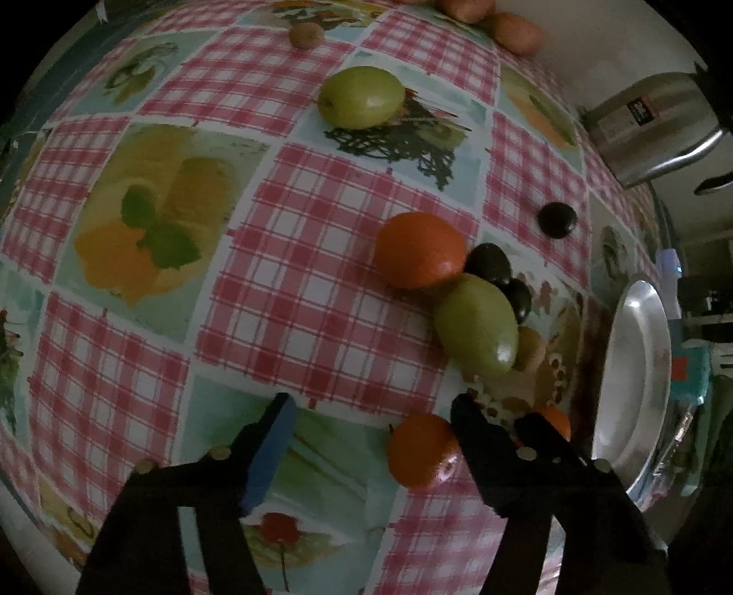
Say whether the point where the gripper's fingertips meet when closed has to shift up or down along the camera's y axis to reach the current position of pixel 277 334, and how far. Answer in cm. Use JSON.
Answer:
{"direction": "up", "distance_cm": 2.9}

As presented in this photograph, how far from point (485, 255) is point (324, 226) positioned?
3.27 inches

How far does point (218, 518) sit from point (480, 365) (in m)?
0.118

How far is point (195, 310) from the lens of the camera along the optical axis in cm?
11.3

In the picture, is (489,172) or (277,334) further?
(489,172)

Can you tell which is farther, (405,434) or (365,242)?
(365,242)

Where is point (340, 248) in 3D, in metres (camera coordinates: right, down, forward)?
(-0.015, -0.036, 0.133)

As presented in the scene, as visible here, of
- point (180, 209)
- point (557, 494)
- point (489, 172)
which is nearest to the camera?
point (557, 494)

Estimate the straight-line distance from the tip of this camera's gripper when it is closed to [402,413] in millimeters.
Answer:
20

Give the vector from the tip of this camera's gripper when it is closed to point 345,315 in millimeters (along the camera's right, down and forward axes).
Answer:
(-12, -38, 1)

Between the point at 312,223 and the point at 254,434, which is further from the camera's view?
the point at 312,223

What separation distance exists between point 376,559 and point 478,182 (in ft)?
0.786

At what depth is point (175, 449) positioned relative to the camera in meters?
0.102

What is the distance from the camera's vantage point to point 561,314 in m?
0.172

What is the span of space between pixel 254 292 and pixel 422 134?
0.140 metres

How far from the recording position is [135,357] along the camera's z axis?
0.101m

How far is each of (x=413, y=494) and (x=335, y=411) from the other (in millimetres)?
67

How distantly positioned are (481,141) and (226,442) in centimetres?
24.4

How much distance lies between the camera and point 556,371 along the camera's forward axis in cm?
16.8

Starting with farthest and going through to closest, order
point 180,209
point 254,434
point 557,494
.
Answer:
point 180,209, point 254,434, point 557,494

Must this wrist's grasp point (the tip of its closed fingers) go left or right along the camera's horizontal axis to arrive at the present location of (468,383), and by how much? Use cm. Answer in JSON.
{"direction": "right", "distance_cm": 5.4}

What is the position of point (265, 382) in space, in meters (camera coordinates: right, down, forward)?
(-0.048, 0.027, 0.120)

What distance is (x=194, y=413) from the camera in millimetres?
108

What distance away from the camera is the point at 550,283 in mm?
169

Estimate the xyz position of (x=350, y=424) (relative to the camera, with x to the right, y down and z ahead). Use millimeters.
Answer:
(-10, 49, 129)

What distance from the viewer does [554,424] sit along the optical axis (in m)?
0.133

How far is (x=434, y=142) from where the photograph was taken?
0.495ft
